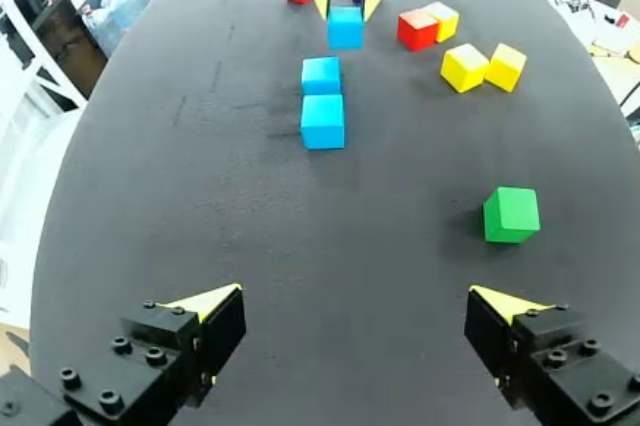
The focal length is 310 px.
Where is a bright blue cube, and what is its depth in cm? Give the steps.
Position in the image: (318, 72)
Edges: (302, 76), (340, 76)
Apparent span = 340 - 302 = 38 px
Physical span: about 3.2 cm
Distance = focal length * physical span / apparent span = 310 * 3.2 / 38 = 26.1 cm
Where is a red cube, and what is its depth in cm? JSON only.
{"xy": [416, 25], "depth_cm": 27.3}
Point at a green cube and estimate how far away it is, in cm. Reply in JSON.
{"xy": [510, 211], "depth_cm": 18.4}
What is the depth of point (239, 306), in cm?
10.3
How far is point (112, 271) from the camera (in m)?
0.195
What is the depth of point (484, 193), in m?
0.222
